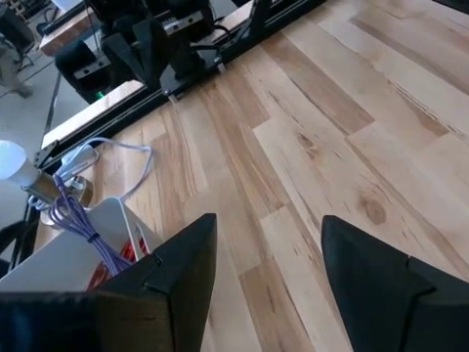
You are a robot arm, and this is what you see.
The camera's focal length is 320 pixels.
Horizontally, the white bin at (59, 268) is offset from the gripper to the left.
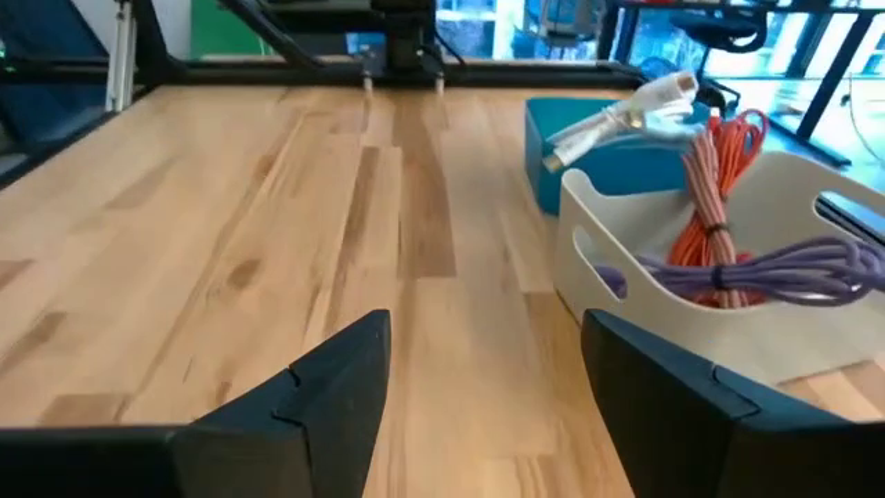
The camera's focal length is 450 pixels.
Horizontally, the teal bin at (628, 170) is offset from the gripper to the right.
